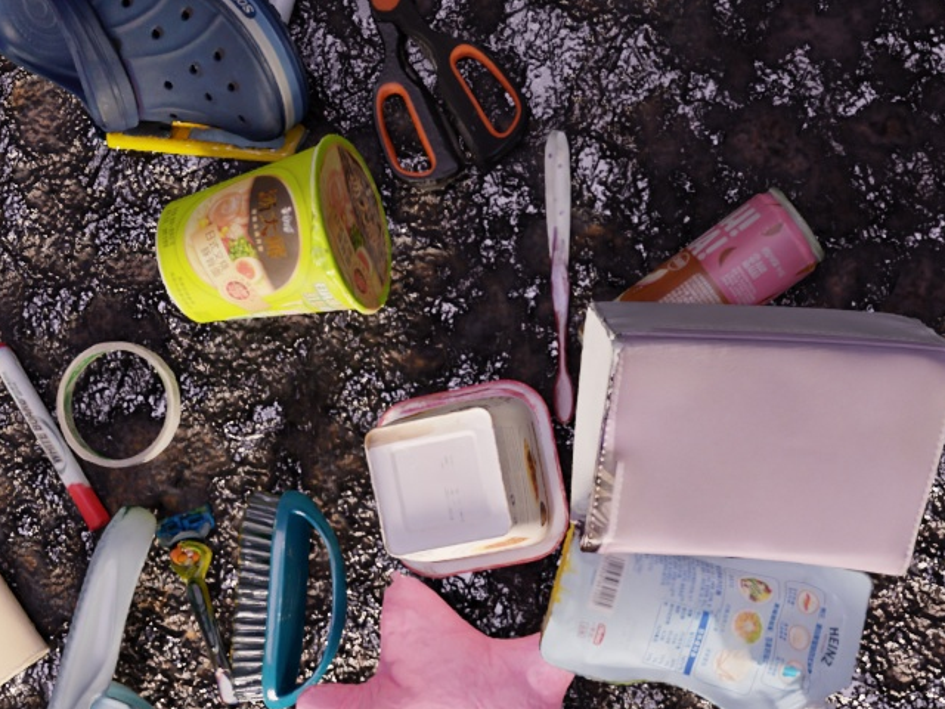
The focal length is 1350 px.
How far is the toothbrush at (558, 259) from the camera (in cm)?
86.3
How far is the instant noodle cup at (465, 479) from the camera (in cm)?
82.3
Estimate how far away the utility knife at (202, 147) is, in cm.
90.6
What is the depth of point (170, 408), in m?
0.916
